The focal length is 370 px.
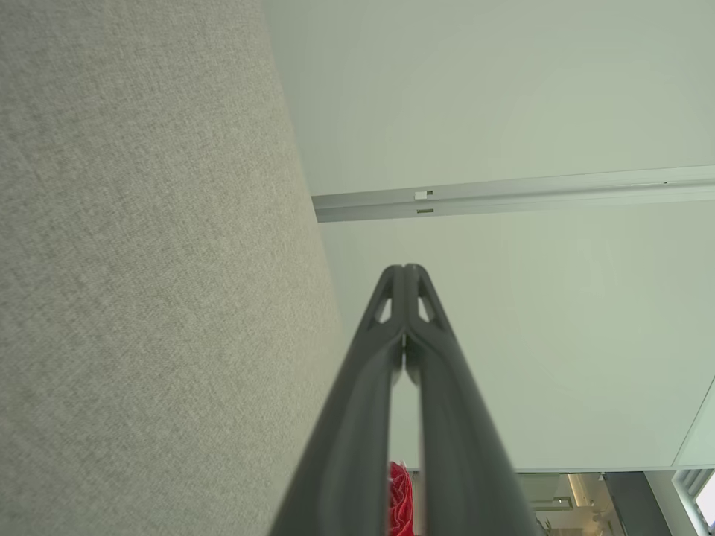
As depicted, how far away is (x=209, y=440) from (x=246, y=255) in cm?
11.8

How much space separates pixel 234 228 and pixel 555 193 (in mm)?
605

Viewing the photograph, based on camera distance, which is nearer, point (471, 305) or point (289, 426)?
point (289, 426)

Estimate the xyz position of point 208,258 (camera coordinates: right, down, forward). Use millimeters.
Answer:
(-87, -6, 224)

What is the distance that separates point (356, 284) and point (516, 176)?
42.6 centimetres

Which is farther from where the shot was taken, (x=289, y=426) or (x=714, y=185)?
(x=714, y=185)

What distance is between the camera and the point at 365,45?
56.5 centimetres

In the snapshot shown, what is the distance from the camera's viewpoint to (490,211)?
2.253 ft

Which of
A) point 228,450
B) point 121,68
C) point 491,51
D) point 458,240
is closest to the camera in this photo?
point 121,68

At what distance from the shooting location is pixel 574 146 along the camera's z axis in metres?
0.583

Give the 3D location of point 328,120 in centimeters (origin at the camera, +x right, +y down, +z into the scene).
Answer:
(-4.9, -26.5, 65.3)

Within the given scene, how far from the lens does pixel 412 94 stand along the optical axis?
59.2 centimetres

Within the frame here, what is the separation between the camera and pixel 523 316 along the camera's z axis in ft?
2.655

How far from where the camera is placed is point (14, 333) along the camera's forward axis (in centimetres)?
12.7

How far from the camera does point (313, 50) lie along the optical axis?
0.590m

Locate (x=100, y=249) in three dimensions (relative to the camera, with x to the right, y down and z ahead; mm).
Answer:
(-105, -8, 157)

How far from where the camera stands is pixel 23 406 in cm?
12.9

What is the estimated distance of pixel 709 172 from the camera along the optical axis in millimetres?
578

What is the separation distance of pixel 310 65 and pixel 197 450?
1.941 feet

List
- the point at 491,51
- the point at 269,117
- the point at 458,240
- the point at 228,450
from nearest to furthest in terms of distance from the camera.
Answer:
the point at 228,450 → the point at 269,117 → the point at 491,51 → the point at 458,240

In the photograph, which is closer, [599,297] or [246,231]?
[246,231]

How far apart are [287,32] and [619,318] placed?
882 millimetres

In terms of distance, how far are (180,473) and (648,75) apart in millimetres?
767
